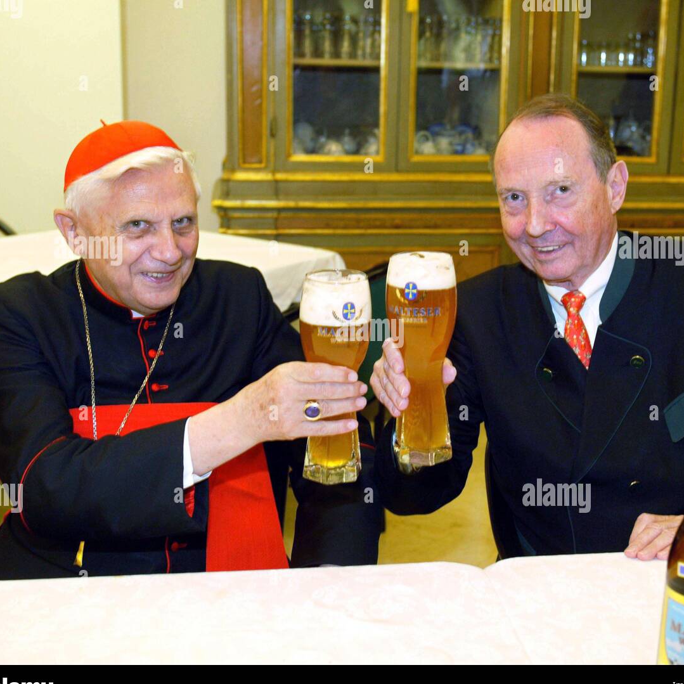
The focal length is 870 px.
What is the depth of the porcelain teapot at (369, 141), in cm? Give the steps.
Edges: (370, 128), (370, 156)
Real span ≈ 14.0 cm
Apparent span = 156 - 128 = 28 px
Depth = focal length * real span / apparent span = 870 * 14.0 / 28 = 435.0 cm
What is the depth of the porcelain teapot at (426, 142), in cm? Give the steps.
Edges: (425, 130), (425, 155)
Real span ≈ 12.8 cm
Apparent span = 155 - 130 = 25 px
Depth = focal length * real span / apparent span = 870 * 12.8 / 25 = 445.4 cm
